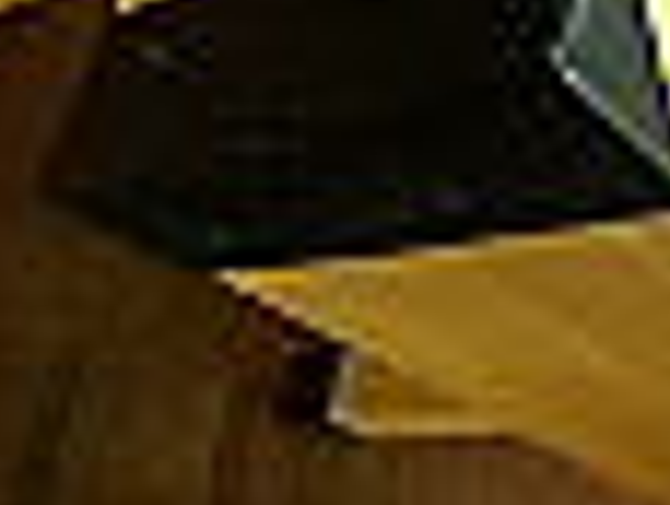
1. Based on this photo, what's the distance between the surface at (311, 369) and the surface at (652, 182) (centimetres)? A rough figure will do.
107
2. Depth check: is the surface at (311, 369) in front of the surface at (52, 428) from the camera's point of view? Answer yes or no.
no
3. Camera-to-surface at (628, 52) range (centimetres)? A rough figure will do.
17
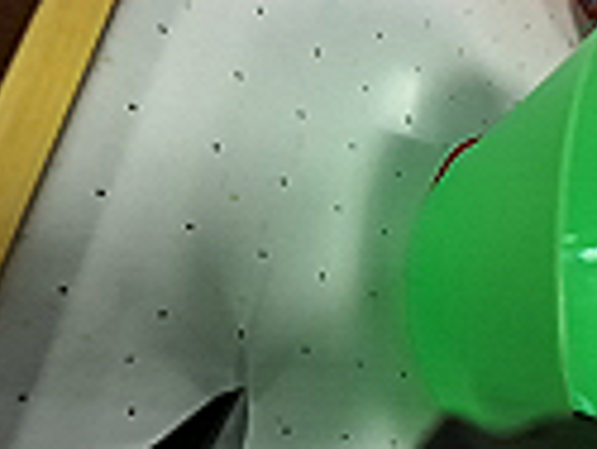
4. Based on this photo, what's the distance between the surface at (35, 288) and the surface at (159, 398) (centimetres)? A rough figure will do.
4
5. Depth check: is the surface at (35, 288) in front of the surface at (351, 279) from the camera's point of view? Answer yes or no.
yes
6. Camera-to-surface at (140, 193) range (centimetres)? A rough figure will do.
12
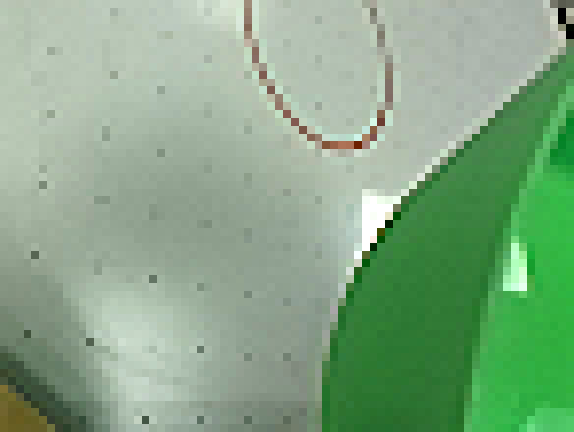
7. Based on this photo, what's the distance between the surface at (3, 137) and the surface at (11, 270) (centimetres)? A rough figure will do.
4
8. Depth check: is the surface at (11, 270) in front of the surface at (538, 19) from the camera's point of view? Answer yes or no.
yes
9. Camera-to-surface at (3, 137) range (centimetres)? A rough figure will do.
23
